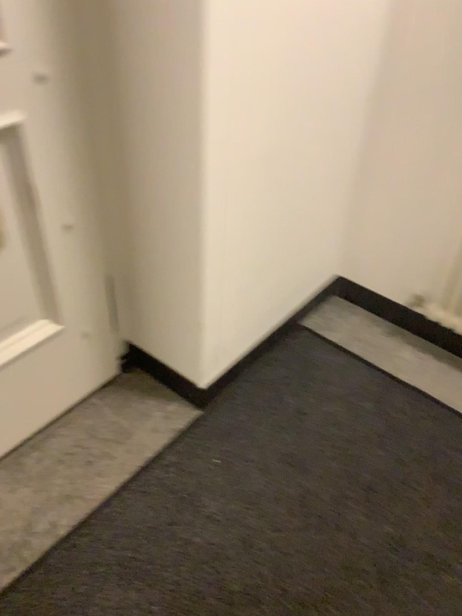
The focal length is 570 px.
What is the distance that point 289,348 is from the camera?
1954 mm

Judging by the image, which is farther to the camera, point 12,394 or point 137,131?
point 12,394

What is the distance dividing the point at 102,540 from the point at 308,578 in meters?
0.51

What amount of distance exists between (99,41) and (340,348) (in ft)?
4.00

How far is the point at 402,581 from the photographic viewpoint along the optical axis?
53.8 inches

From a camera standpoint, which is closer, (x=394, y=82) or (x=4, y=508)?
(x=4, y=508)

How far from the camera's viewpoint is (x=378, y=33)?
157 cm

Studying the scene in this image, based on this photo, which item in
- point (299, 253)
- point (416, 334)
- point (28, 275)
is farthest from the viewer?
point (416, 334)

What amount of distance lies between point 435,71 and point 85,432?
141 cm

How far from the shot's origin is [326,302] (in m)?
2.14

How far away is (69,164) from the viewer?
1314 millimetres

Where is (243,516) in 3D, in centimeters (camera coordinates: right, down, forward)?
(3, 53, 148)

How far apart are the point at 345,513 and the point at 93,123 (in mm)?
1166

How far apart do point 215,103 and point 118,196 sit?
0.41 m

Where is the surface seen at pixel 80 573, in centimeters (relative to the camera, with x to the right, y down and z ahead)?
(-35, 62, 136)

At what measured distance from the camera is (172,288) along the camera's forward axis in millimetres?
1529

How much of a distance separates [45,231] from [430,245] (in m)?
1.17

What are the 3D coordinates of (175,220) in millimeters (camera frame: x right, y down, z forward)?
(-135, -211, 1378)

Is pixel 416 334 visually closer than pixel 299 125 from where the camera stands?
No

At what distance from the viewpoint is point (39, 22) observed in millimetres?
1094

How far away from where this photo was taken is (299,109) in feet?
4.75

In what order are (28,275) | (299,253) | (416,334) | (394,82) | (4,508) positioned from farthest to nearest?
(416,334)
(299,253)
(394,82)
(4,508)
(28,275)

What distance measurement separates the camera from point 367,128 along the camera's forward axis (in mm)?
1767
